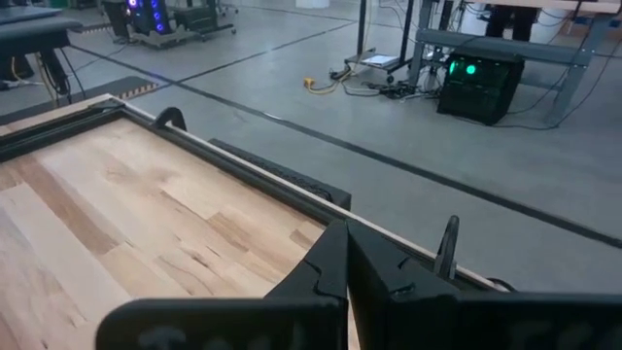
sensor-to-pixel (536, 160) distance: 2.05 m
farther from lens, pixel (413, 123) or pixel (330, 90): pixel (330, 90)
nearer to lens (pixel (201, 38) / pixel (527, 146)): pixel (527, 146)
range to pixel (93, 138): 0.65 m
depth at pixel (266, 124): 2.46 m
